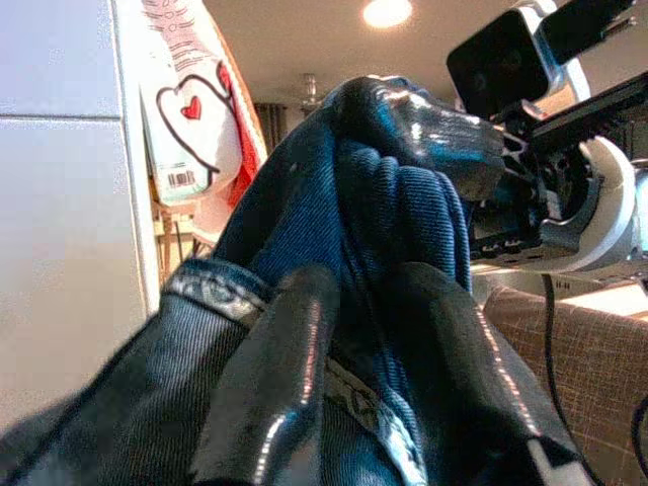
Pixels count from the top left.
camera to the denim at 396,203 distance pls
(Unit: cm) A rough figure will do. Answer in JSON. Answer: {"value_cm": 11}
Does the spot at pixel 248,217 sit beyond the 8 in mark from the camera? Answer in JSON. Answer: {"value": false}
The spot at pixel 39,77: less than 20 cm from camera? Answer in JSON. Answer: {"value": false}
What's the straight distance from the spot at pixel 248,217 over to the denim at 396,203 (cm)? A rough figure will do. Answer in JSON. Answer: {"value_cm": 5}
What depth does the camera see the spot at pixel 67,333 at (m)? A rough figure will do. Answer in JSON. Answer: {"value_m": 0.30}
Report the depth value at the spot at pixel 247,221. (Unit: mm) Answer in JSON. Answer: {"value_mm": 127}
